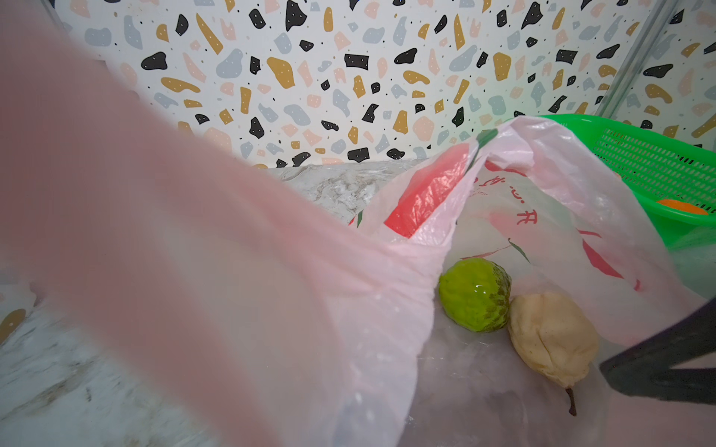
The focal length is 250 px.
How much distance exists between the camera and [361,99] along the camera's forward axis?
578mm

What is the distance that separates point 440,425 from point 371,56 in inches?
23.69

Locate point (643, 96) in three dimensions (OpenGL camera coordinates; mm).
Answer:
(702, 317, -606)

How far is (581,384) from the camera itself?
25.5 centimetres

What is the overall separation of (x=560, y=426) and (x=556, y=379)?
3.9 centimetres

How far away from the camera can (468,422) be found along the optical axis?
0.767 feet

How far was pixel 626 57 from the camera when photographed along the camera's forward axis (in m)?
0.603

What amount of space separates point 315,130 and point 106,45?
1.284 feet

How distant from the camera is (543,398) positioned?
248mm

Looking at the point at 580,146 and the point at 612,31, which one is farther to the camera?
the point at 612,31

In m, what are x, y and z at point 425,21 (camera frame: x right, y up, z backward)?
(0.146, 0.408, -0.507)

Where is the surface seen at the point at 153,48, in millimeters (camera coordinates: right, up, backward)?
(-370, 325, -461)

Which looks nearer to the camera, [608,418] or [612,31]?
[608,418]

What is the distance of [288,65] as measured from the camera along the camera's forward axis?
0.514 meters

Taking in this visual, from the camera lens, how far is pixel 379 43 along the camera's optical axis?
1.699 feet

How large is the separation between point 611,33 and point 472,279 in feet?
2.374

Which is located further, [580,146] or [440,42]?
[440,42]

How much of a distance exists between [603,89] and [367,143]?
2.055 ft

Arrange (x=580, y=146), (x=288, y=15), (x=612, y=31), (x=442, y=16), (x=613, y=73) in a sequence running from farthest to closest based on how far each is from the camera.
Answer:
(x=613, y=73) > (x=612, y=31) > (x=442, y=16) > (x=288, y=15) > (x=580, y=146)

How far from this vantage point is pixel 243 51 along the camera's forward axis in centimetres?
48.8

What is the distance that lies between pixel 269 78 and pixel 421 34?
1.078ft

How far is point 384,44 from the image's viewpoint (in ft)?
1.708

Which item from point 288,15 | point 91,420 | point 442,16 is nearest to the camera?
point 91,420
